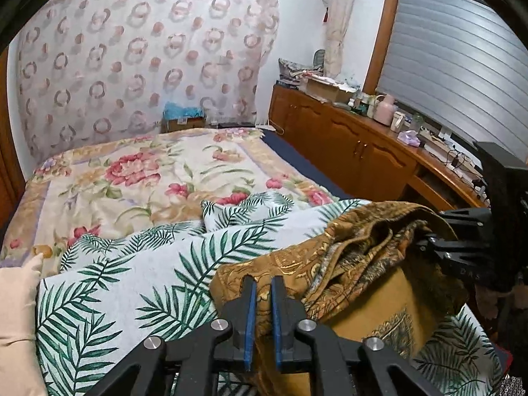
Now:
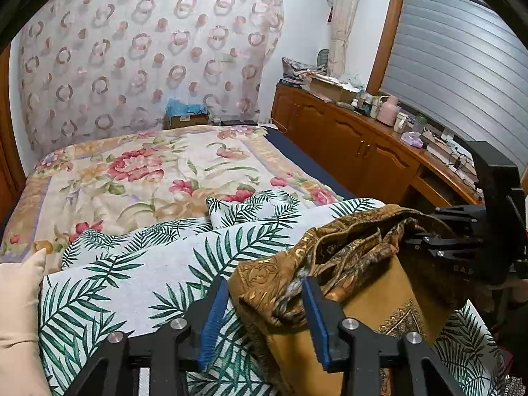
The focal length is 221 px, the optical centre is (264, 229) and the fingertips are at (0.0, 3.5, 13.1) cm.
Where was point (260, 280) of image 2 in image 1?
[238, 282]
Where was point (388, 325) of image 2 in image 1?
[382, 331]
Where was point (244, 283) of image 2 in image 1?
[223, 286]
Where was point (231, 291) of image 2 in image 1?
[212, 294]
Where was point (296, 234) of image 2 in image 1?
[282, 237]
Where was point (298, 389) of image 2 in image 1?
[279, 390]
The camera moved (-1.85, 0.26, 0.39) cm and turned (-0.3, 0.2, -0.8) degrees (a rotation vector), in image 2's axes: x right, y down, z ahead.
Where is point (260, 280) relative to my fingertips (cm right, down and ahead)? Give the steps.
Match in image 1: (238, 282)
Lens distortion: small
With the camera's turn undone = (238, 282) rotated by (0.3, -0.2, 0.8) degrees = (237, 280)
Disparity in x = 237 - 260 = -23 px
Pixels from centre = 237 - 264 = -27 px
Depth = (focal length * move right - pixels from centre * move ahead) / disparity = (221 * (-1.85) - (-27) * 0.39) / (-23) = (-408.85 - (-10.53)) / (-23) = -398.32 / (-23) = 17.3 cm
Right of the camera = (x - centre x) * depth / focal length = (260 - 264) * 17.3 / 221 = -0.3 cm
Down from the camera = (y - centre y) * depth / focal length = (280 - 229) * 17.3 / 221 = 4.0 cm
From the fingertips = (right, down, depth) - fingertips = (-0.3, 4.0, 17.3) - (0.0, 3.5, 13.1) = (-0.3, 0.5, 4.2) cm
Is that point where the fingertips would close? no
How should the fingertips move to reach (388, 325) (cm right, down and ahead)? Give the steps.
Match in image 1: (382, 331)
Lens distortion: too large to triangulate
Estimated depth: about 14.0 cm
Right of the camera: about 9.6 cm
Down from the camera: about 7.5 cm
From the fingertips = (right, down, depth) - fingertips = (9.6, 7.5, 14.0) - (0.0, 3.5, 13.1) = (9.6, 4.0, 0.9) cm
Is that point where the fingertips would close? no
